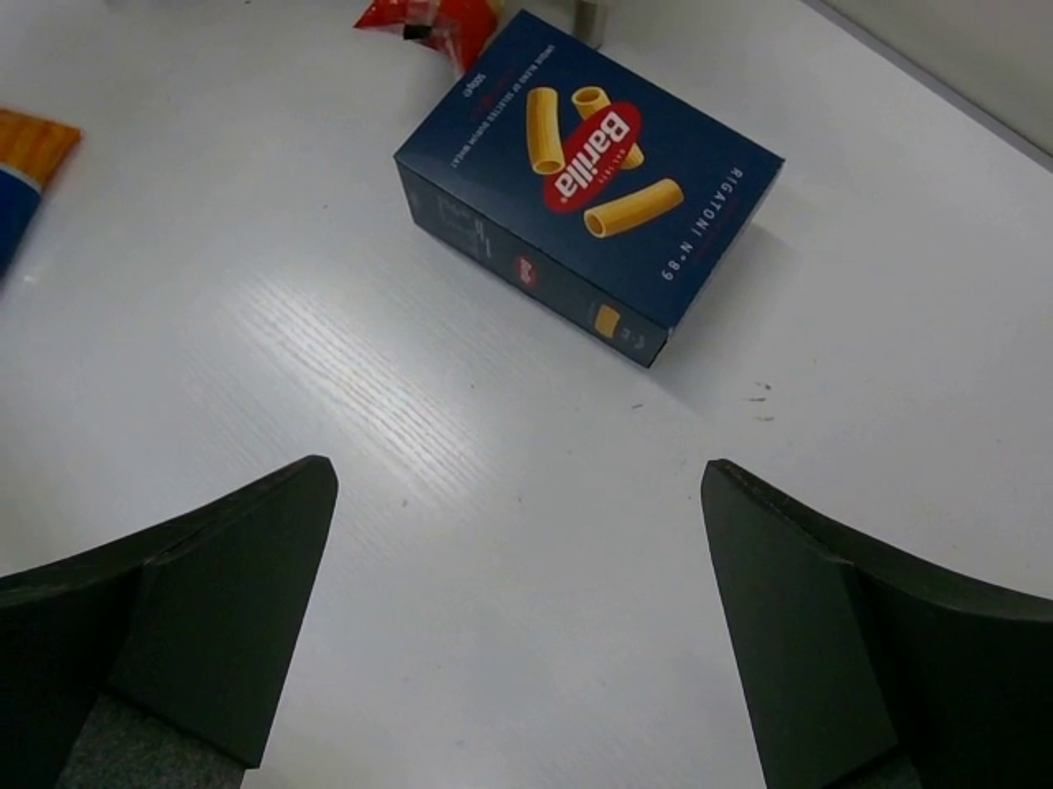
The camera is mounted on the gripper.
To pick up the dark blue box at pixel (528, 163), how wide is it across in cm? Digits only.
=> 19.2
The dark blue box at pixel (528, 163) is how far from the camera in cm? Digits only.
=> 38.1
